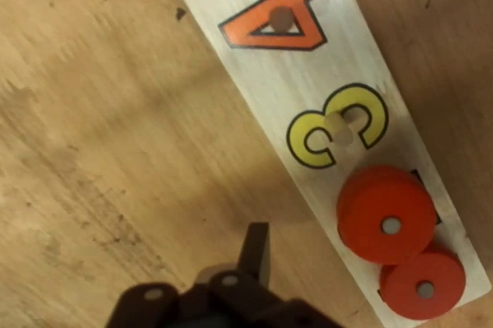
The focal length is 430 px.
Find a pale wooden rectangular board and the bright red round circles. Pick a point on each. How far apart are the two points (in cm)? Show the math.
Pale wooden rectangular board: pixel (280, 78), depth ≈ 16.9 cm
Bright red round circles: pixel (364, 220), depth ≈ 15.6 cm
Difference in the image plane ≈ 6.3 cm
Depth difference = 16.9 - 15.6 = 1.3 cm
Total distance = √(difference in the image plane² + depth difference²) = √(6.3² + 1.3²) = 6.4 cm
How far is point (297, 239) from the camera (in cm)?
19.7
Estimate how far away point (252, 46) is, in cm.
16.4
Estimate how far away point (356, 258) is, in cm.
19.3
